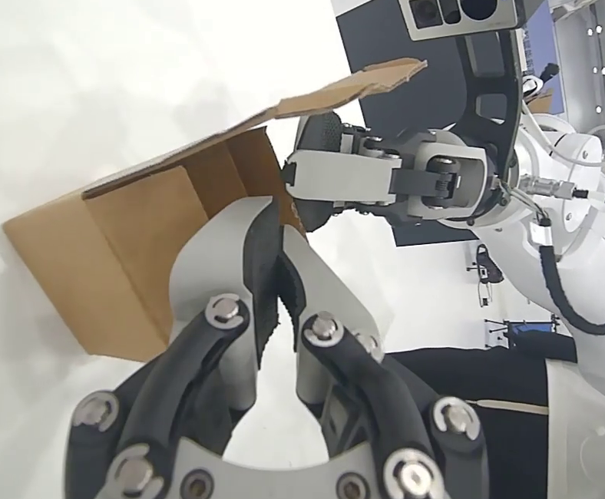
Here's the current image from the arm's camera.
real distance the carton at pixel 102,260 to pixel 121,46: 16.8 cm.
viewer distance to the carton at pixel 102,260: 13.8 cm.
closest between pixel 341,384 and pixel 18,429: Pixel 341,384.
distance to pixel 413,120 minus distance to pixel 121,46: 85.0 cm.
camera-to-pixel 578,95 distance: 613.0 cm.
pixel 274,248 distance from viewpoint: 11.8 cm.
